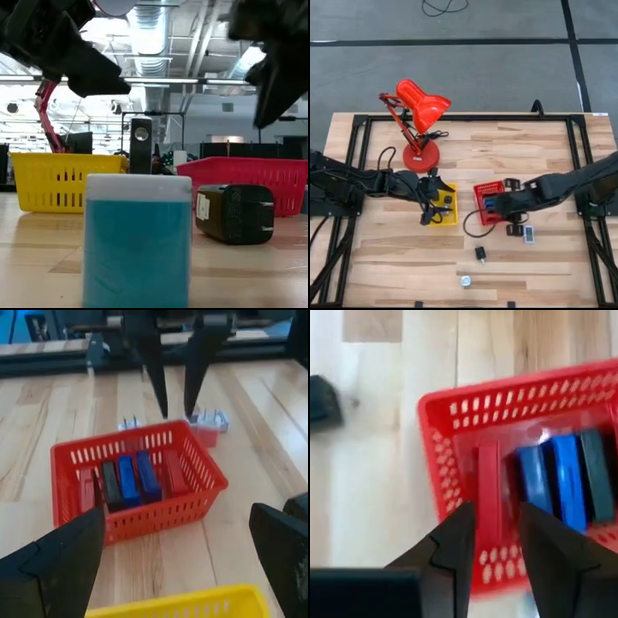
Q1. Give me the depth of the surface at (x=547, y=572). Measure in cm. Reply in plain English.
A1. The surface at (x=547, y=572) sits about 7.6 cm away.

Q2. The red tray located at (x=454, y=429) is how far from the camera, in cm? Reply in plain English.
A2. Somewhere near 19.7 cm.

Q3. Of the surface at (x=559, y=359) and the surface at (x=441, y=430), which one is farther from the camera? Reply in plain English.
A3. That would be the surface at (x=559, y=359).

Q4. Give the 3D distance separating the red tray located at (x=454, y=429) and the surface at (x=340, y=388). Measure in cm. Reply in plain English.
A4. Just about 9.5 cm.

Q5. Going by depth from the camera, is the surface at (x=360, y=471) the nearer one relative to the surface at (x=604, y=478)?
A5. no

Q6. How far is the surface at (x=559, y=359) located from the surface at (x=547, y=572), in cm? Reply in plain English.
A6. I'd say 18.5 cm.

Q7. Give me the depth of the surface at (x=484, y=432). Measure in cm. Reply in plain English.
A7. The camera is 20.8 cm from the surface at (x=484, y=432).

